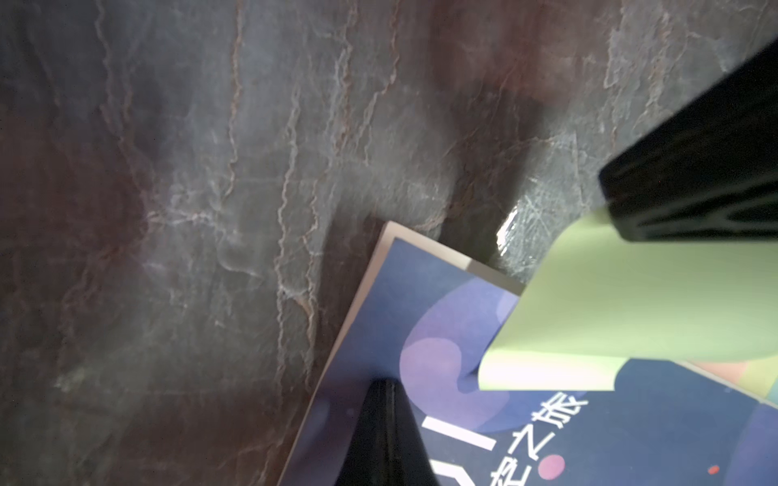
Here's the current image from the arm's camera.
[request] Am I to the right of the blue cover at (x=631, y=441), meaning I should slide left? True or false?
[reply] false
